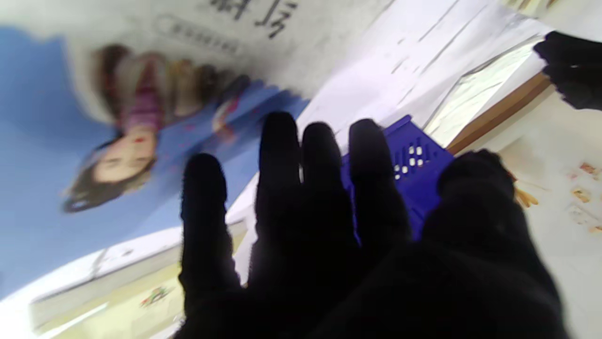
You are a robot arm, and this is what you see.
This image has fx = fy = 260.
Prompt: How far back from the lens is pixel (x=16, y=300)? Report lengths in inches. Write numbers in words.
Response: Five inches.

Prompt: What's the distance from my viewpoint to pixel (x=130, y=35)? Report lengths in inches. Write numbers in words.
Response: Three inches.

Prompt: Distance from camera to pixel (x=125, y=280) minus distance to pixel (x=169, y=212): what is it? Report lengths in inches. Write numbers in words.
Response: One inch.

